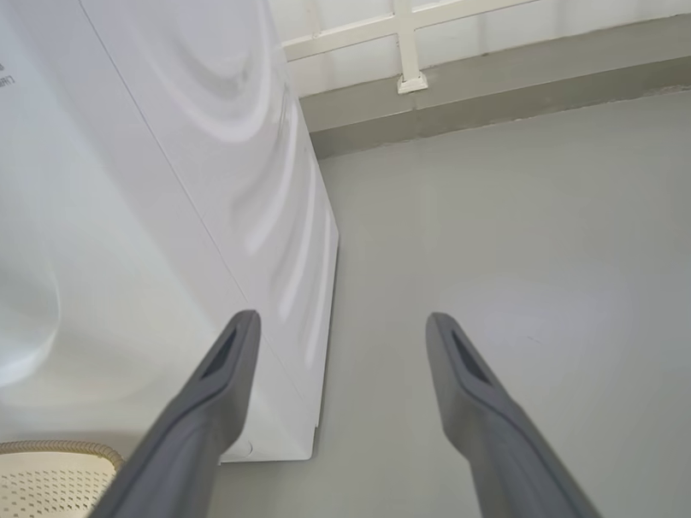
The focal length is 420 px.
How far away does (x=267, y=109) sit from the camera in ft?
1.55

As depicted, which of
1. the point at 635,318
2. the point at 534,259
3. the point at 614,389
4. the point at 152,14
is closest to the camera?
the point at 152,14

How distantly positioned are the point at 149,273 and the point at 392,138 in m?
0.78

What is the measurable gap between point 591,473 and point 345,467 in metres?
0.25

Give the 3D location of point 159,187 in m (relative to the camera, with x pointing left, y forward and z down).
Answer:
(0.119, 0.262, -0.046)

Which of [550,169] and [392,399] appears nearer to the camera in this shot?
[392,399]

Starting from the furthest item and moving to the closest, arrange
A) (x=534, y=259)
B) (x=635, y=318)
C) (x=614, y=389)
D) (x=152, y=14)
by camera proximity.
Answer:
(x=534, y=259)
(x=635, y=318)
(x=614, y=389)
(x=152, y=14)

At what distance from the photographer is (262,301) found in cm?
39.5

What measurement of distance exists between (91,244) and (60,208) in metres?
0.03

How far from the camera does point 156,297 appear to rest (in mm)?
290

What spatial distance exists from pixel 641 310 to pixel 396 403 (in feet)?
1.05

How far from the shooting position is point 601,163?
739 millimetres

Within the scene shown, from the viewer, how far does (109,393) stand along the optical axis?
38.6 centimetres

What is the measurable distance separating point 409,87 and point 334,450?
801mm

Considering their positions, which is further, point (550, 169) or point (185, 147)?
point (550, 169)

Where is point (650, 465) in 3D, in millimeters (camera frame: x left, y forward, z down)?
(-289, 399, 196)

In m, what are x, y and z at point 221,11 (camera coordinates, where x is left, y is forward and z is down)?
(0.114, 0.378, -0.230)

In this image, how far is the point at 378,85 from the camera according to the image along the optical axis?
1.04 metres

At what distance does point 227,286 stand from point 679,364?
48.4 cm

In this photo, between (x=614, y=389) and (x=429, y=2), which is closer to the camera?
(x=614, y=389)

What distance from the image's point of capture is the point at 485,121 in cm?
92.0

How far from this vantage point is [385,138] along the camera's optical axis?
0.96 meters

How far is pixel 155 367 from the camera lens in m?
0.35
